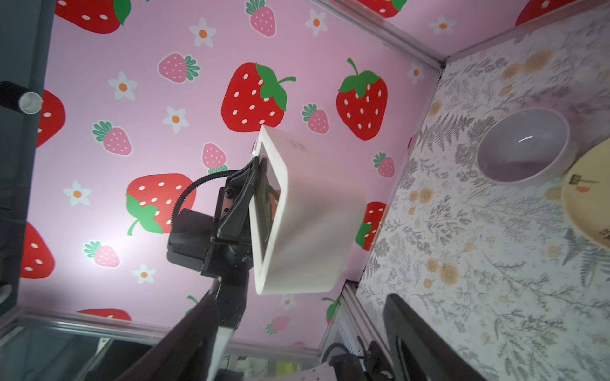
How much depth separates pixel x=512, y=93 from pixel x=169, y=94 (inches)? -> ~5.3in.
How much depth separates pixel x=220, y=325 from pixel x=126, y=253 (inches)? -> ~11.9in.
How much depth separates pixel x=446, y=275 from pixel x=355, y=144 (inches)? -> ~9.4in.
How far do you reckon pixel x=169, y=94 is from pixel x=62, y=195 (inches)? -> ~14.7in.
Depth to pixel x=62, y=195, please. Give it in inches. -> ~21.9in.
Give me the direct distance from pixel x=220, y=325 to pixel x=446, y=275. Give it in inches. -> ~17.1in.
